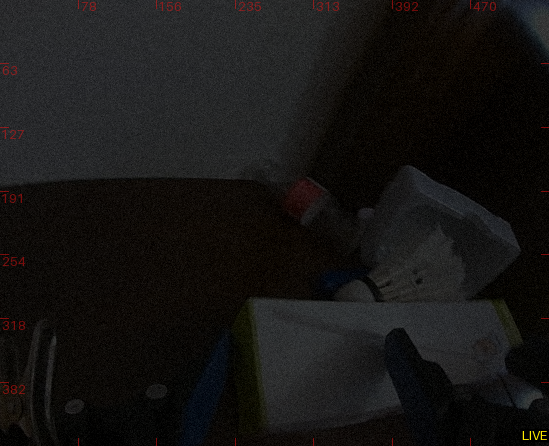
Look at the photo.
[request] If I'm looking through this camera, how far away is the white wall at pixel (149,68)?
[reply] Somewhere near 15.9 centimetres.
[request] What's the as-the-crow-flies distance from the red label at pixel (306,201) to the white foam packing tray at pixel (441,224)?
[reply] 9.5 centimetres or so.
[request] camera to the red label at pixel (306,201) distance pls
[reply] 20.7 centimetres, roughly.
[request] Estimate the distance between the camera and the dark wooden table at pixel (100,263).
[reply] Depth: 15.2 centimetres.
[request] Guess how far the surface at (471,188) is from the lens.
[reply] 27.0 centimetres or so.
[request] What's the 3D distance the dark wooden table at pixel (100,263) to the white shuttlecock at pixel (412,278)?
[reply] Around 18.1 centimetres.
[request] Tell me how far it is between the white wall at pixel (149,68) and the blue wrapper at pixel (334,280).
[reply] About 17.9 centimetres apart.
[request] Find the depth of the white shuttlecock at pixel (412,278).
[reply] About 15.6 centimetres.
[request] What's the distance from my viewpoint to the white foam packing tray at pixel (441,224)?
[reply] I'd say 17.8 centimetres.
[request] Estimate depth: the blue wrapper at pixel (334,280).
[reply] 17.9 centimetres from the camera.
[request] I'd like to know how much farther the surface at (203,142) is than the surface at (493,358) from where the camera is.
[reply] Around 8.2 centimetres deeper.
